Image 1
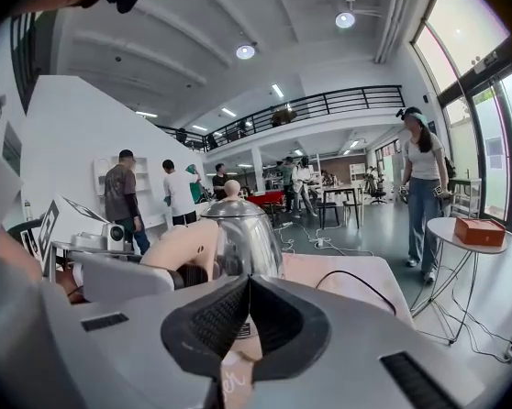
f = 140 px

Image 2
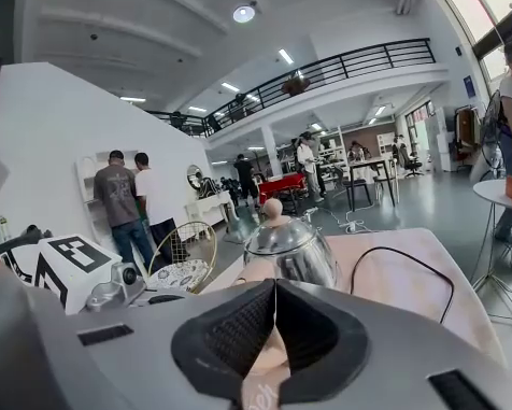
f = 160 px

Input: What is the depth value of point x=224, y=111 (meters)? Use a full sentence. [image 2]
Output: Measured from the camera, point x=224, y=111 is 5.14 metres away.
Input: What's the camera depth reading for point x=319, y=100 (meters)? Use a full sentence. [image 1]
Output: Measured from the camera, point x=319, y=100 is 3.48 metres away.
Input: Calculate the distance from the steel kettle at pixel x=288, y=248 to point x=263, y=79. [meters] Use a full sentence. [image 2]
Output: In the real scene, the steel kettle at pixel x=288, y=248 and point x=263, y=79 are separated by 5.81 metres, point to point.
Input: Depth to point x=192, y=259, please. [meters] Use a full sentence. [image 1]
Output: The distance between the lens and point x=192, y=259 is 0.11 metres.
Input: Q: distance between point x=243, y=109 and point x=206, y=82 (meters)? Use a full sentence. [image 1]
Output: Point x=206, y=82 lies at a distance from point x=243, y=109 of about 1.74 metres.
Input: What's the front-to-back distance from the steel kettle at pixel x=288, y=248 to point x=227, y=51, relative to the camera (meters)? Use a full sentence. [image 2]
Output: Point x=227, y=51 is more remote from the camera than the steel kettle at pixel x=288, y=248 by 3.57 metres.
